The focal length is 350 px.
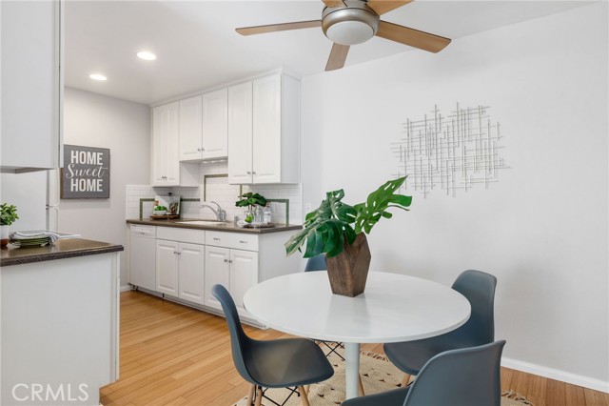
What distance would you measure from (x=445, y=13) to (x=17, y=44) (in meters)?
2.49

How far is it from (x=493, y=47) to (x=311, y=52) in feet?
4.74

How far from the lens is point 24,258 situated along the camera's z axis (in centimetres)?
164

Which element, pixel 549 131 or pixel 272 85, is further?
pixel 272 85

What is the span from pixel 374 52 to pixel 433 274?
1.97 metres

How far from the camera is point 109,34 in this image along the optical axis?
108 inches

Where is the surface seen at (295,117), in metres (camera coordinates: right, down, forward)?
(-0.10, -0.90, 3.74)

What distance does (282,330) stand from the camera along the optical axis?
1322 millimetres

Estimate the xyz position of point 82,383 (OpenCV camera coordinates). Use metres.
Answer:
(-1.19, 0.97, 1.89)

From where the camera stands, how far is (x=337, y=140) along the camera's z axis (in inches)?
138

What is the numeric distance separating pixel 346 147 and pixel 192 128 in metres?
2.03

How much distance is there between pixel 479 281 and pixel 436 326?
0.86m

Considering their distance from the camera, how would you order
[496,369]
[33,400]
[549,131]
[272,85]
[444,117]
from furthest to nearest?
[272,85], [444,117], [549,131], [33,400], [496,369]

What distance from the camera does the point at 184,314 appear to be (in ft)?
12.4

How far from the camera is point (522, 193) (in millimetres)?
2553

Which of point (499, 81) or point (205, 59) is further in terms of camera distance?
point (205, 59)

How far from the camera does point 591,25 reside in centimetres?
232

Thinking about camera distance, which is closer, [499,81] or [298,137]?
[499,81]

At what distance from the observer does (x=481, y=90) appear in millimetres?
2715

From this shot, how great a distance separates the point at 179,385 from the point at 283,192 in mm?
2143

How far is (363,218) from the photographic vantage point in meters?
1.72

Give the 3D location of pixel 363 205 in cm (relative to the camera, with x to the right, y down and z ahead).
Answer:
(30, 1, 180)

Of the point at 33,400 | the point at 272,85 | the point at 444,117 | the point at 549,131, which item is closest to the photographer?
the point at 33,400
